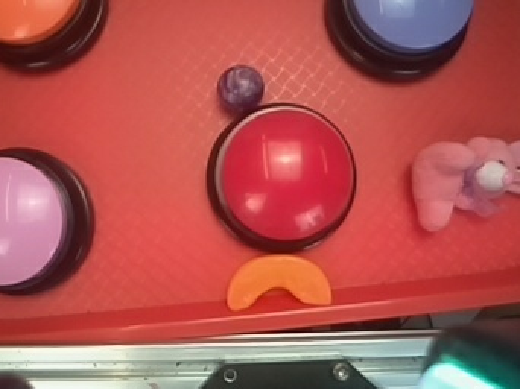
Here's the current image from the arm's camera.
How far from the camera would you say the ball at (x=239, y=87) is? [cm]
27.7 cm

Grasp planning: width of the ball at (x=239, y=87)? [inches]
1.0 in

